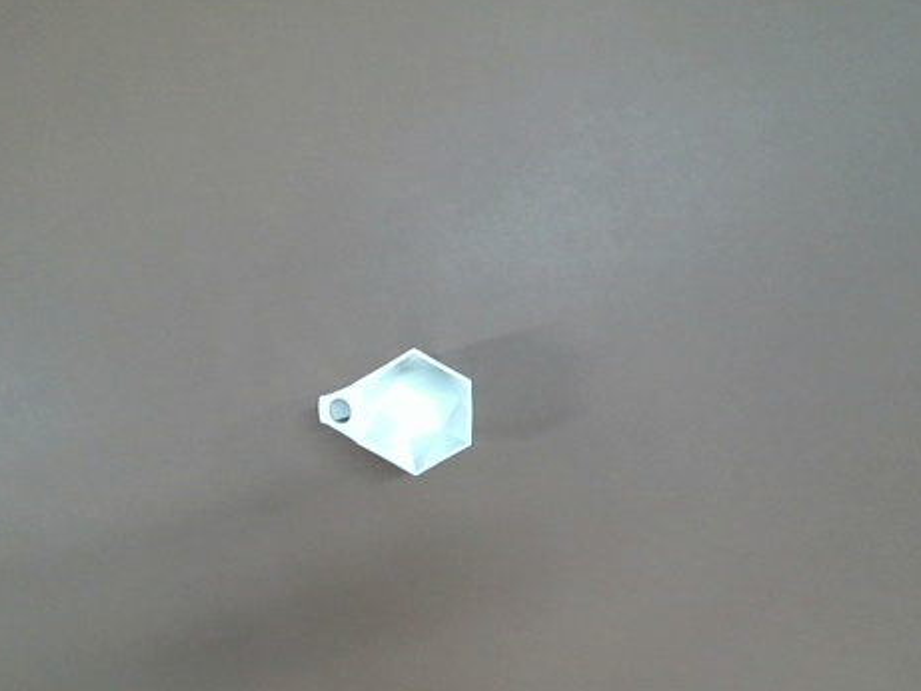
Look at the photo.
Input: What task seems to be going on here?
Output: No task is clearly under way, as nothing is seen being held or moved.
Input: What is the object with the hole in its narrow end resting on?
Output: It appears to be lying on a plain grayish-brown surface.
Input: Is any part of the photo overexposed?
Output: Yes, the middle of the pale object is so bright that its detail is washed out.
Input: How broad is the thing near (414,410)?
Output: 100 mm.
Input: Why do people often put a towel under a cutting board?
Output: A damp towel keeps the board from sliding around while they chop.
